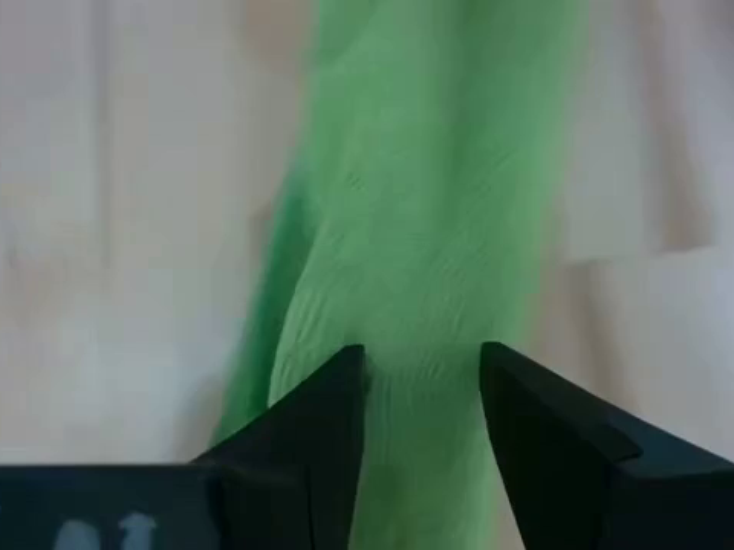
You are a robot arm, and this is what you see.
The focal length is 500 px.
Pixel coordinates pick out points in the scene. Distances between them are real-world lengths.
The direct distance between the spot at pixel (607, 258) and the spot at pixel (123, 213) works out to 5.7 in.
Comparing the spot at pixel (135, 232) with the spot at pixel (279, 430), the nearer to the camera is the spot at pixel (279, 430).
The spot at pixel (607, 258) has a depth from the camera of 5.7 in.
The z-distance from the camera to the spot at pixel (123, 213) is 5.8 in.
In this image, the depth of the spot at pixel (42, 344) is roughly 5.5 in.
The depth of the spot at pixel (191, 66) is 6.1 in.
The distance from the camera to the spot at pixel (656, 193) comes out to 5.9 in.
